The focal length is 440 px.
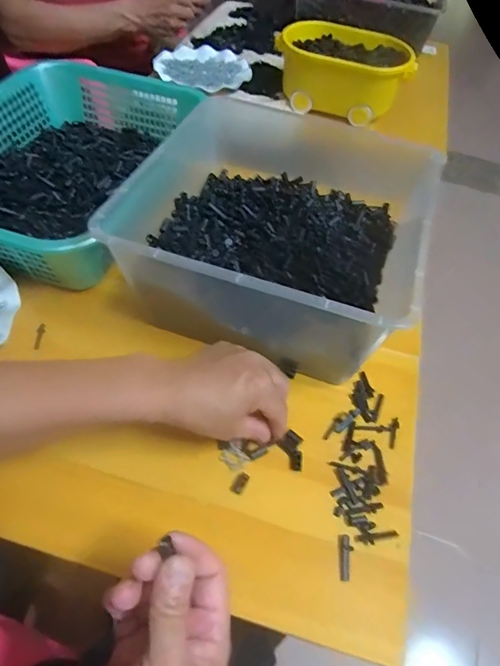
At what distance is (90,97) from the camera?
72.6 centimetres

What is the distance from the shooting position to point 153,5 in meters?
0.880

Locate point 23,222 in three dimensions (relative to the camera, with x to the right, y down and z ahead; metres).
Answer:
(-0.270, -0.131, 0.525)

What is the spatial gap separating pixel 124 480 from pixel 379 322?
0.262 meters

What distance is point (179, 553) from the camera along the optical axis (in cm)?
27.2

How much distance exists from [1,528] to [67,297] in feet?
0.843

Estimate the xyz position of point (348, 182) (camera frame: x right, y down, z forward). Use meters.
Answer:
(0.167, -0.257, 0.751)

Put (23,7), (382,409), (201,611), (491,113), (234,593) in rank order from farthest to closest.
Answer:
(491,113) → (23,7) → (382,409) → (234,593) → (201,611)

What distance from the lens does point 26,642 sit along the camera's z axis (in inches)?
19.70

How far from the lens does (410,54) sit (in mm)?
779

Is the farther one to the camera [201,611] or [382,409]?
[382,409]

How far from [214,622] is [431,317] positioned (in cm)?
145.6

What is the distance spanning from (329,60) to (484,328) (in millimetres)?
1051

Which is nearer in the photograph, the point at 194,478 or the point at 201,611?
the point at 201,611

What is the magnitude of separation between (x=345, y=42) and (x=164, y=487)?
874 millimetres

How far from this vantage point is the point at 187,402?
359mm

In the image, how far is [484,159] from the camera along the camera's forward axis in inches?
91.96

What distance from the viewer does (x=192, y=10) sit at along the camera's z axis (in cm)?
92.4

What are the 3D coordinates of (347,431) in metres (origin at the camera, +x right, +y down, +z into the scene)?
(0.098, 0.100, 0.446)

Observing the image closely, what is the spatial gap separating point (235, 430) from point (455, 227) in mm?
1483

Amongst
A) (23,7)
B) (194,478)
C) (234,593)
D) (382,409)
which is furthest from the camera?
(23,7)

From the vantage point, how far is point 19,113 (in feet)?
2.164
